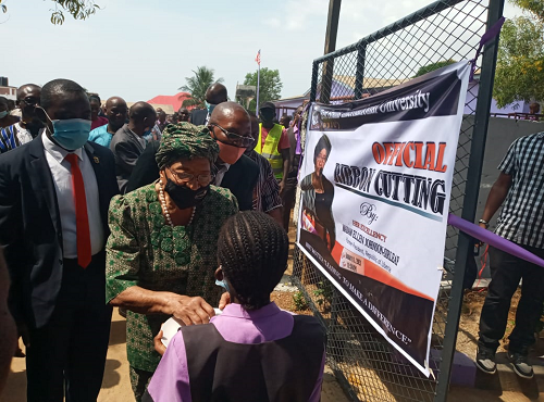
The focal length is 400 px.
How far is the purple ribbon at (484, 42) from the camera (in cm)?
174.0
